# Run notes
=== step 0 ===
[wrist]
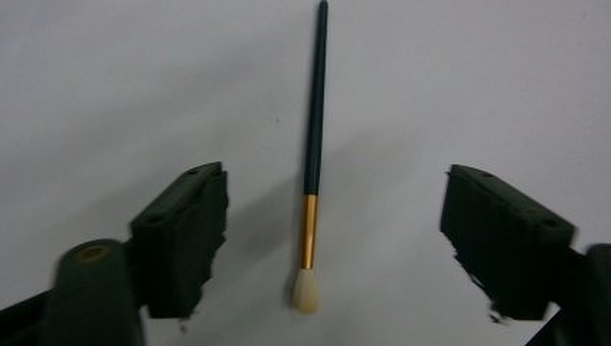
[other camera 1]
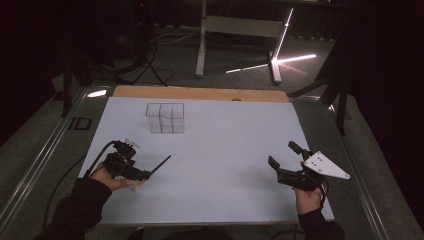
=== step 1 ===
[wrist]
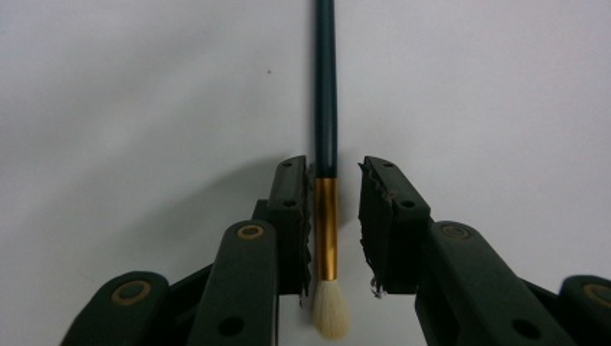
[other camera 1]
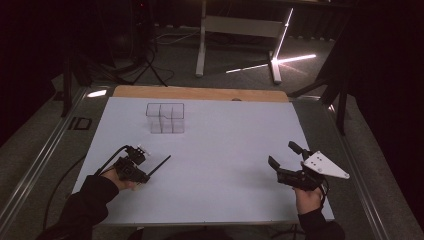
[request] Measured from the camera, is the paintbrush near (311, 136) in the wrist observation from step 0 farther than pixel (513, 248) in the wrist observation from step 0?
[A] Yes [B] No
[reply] [A]
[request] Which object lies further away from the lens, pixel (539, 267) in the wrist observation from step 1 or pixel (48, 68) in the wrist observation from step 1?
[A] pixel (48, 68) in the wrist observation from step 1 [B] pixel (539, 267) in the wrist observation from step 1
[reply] [B]
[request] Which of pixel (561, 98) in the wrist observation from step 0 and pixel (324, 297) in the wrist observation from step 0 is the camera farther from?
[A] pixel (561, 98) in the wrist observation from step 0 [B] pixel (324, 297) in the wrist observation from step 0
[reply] [A]
